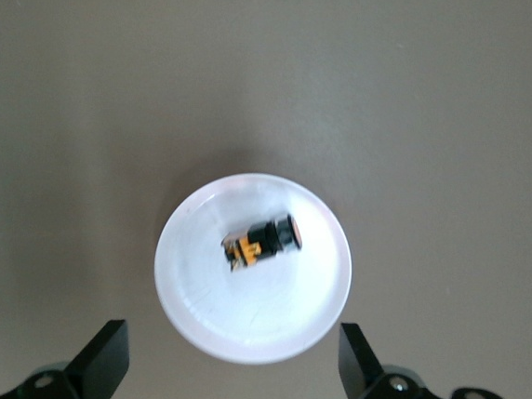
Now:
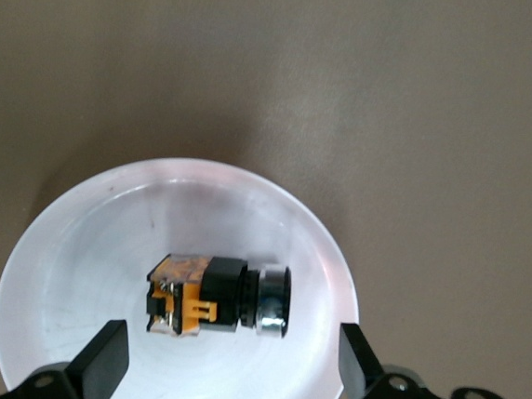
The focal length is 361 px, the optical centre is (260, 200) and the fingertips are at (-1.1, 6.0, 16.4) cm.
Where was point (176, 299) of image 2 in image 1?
[239, 250]
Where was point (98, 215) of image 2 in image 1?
[187, 227]
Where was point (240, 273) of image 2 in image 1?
[266, 226]
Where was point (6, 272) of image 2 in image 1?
[156, 272]
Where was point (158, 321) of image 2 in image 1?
[235, 264]
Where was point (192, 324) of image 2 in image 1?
[251, 258]
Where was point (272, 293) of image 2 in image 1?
[283, 229]
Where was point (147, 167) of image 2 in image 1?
[200, 193]
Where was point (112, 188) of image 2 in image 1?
[188, 210]
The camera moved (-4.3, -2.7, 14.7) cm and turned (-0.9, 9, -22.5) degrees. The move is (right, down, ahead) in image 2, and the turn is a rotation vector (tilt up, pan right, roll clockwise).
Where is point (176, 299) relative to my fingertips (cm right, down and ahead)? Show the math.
Match in image 1: (239, 250)
Lens distortion: small
Corrected for the turn = (239, 250) rotated by (0.9, -9, 22.5) degrees = (166, 222)
Disparity in y = 222 - 299 = -77 px
Pixels from centre = 222 - 200 = 22 px
Depth = (focal length * move down - pixels from centre * move ahead) / disparity = (361 * (-2.7) - 22 * 14.7) / (-77) = (-974.7 - 323.4) / (-77) = -1298.1 / (-77) = 16.9 cm
Right of the camera = (x - centre x) * depth / focal length = (176 - 260) * 16.9 / 361 = -3.9 cm
Down from the camera = (y - centre y) * depth / focal length = (299 - 200) * 16.9 / 361 = 4.6 cm
Offset = (right, down, depth) - fingertips = (-3.9, 4.6, 16.9) - (-1.1, 6.0, 16.4) = (-2.8, -1.4, 0.5) cm
Between the fingers? maybe
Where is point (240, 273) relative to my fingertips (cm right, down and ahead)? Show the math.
Match in image 1: (266, 226)
Lens distortion: small
Corrected for the turn = (266, 226) rotated by (0.9, -9, 22.5) degrees = (201, 210)
Disparity in y = 210 - 273 = -63 px
Pixels from centre = 210 - 200 = 10 px
Depth = (focal length * move down - pixels from centre * move ahead) / disparity = (361 * (-2.7) - 10 * 14.7) / (-63) = (-974.7 - 147) / (-63) = -1121.7 / (-63) = 17.8 cm
Right of the camera = (x - centre x) * depth / focal length = (240 - 260) * 17.8 / 361 = -1.0 cm
Down from the camera = (y - centre y) * depth / focal length = (273 - 200) * 17.8 / 361 = 3.6 cm
Offset = (right, down, depth) - fingertips = (-1.0, 3.6, 17.8) - (-1.1, 6.0, 16.4) = (0.1, -2.4, 1.4) cm
Between the fingers? no
